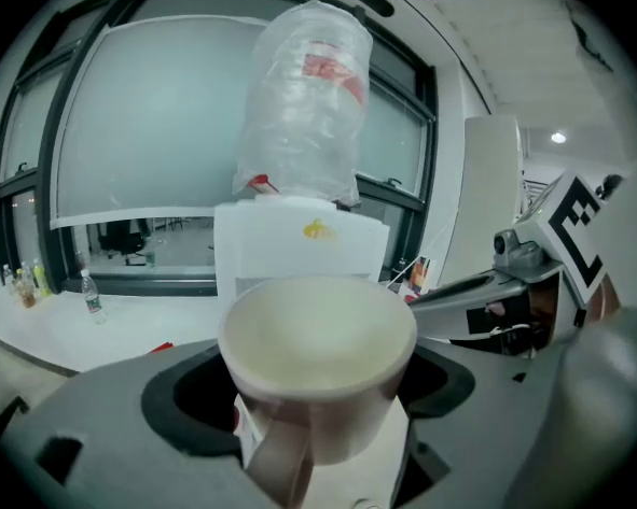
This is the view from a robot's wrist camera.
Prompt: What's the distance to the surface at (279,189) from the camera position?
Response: 10.5 inches.

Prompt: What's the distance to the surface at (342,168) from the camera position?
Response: 11.3 inches.

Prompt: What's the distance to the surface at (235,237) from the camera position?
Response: 7.4 inches.

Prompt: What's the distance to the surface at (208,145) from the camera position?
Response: 22.6 inches.

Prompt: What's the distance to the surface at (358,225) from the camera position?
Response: 10.1 inches.

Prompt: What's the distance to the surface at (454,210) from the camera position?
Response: 38.9 inches.

